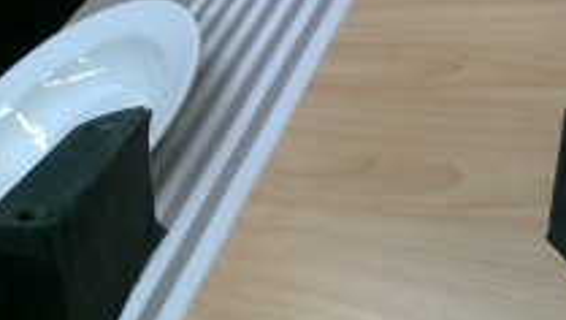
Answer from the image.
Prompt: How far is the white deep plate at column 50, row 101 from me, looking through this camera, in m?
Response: 0.423 m

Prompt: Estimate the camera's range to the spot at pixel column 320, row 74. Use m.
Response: 0.331 m

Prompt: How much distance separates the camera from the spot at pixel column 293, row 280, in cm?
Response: 25.7 cm

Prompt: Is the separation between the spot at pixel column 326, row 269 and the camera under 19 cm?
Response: no

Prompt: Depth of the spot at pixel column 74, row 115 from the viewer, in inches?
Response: 16.3 in

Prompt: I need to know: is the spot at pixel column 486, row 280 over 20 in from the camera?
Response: no

